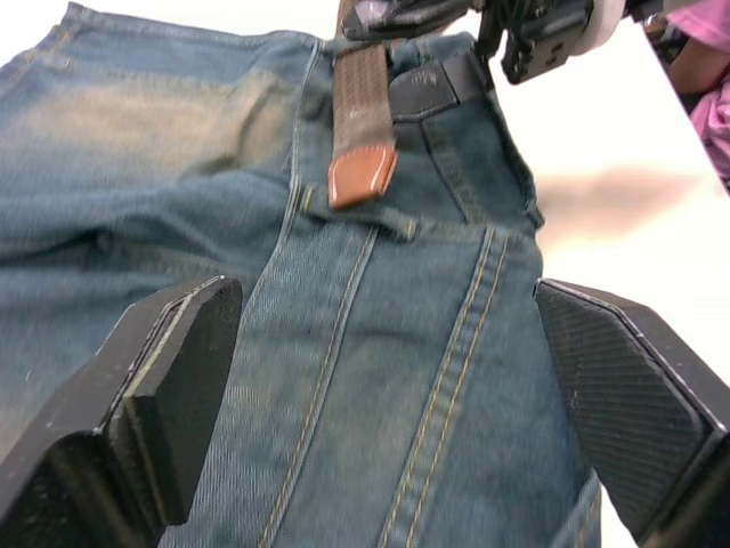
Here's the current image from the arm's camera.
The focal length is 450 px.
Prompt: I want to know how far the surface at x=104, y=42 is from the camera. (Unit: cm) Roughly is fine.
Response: Estimated at 36 cm.

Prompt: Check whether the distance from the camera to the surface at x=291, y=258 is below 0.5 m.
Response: yes

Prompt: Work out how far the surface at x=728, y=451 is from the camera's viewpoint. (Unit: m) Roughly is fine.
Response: It's 0.06 m away.

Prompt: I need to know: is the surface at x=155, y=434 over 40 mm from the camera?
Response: yes

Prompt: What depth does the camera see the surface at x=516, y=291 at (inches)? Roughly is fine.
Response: I'd say 10 in.

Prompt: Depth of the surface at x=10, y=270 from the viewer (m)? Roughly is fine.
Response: 0.24 m, roughly.

